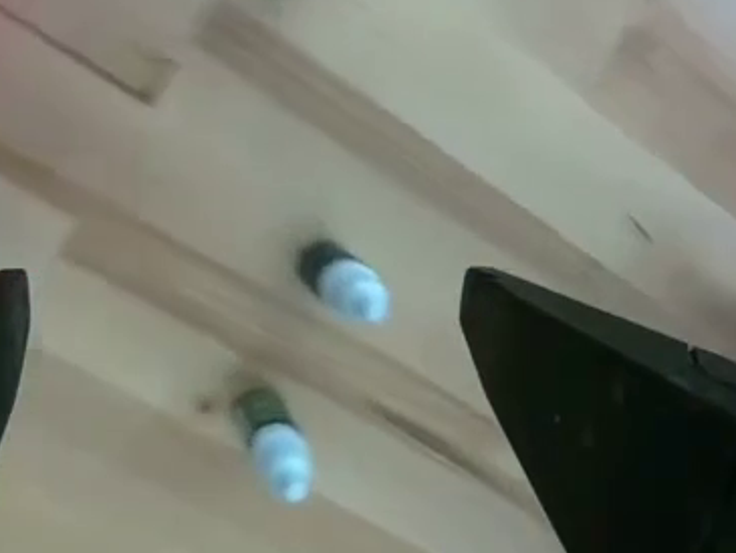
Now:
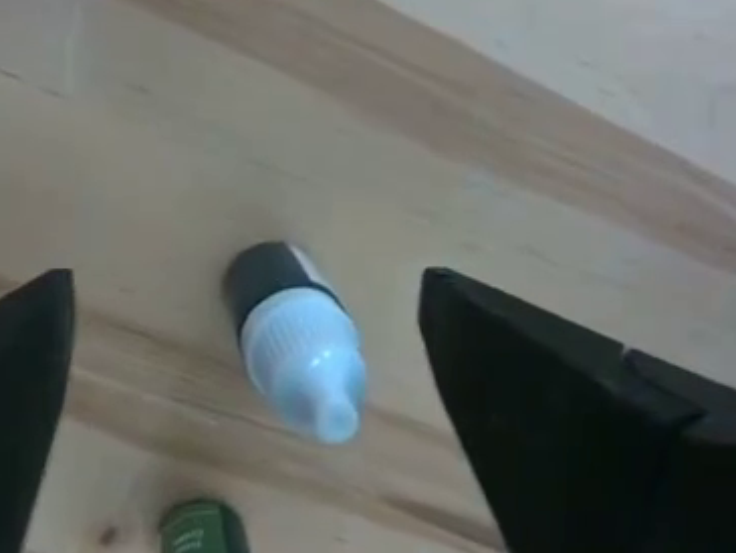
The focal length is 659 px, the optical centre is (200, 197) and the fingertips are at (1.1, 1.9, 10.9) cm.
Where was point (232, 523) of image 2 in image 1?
[282, 407]
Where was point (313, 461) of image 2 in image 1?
[330, 373]
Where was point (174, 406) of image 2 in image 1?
[255, 328]
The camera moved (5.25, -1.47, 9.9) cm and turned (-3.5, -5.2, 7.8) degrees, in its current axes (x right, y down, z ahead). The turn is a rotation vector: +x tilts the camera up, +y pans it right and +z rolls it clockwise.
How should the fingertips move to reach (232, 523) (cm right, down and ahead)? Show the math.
In image 1: (282, 407)
Lens distortion: small
With the camera's turn undone = (282, 407) rotated by (3.5, 5.2, -7.8) degrees = (367, 350)
Shift in y = 350 - 523 = -173 px
Pixels from centre = 350 - 197 = 153 px
Depth = (focal length × move down - pixels from centre × move ahead) / shift = (659 × (-1.47) - 153 × 9.9) / (-173) = (-968.73 - 1514.7) / (-173) = -2483.43 / (-173) = 14.4 cm
Right of the camera = (x - centre x) × depth / focal length = (232 - 200) × 14.4 / 659 = 0.7 cm
Down from the camera = (y - centre y) × depth / focal length = (523 - 197) × 14.4 / 659 = 7.1 cm
From the fingertips = (right, down, depth) - fingertips = (0.7, 7.1, 14.4) - (1.1, 1.9, 10.9) = (-0.4, 5.2, 3.5) cm
Would the fingertips close on that exact spot? no
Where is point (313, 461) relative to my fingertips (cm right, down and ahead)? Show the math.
In image 1: (330, 373)
Lens distortion: small
With the camera's turn undone = (330, 373) rotated by (3.5, 5.2, -7.8) degrees = (411, 311)
Shift in y = 311 - 461 = -150 px
Pixels from centre = 311 - 197 = 114 px
Depth = (focal length × move down - pixels from centre × move ahead) / shift = (659 × (-1.47) - 114 × 9.9) / (-150) = (-968.73 - 1128.6) / (-150) = -2097.33 / (-150) = 14.0 cm
Right of the camera = (x - centre x) × depth / focal length = (313 - 200) × 14.0 / 659 = 2.4 cm
Down from the camera = (y - centre y) × depth / focal length = (461 - 197) × 14.0 / 659 = 5.6 cm
From the fingertips = (right, down, depth) - fingertips = (2.4, 5.6, 14.0) - (1.1, 1.9, 10.9) = (1.3, 3.7, 3.1) cm
Would the fingertips close on that exact spot? no
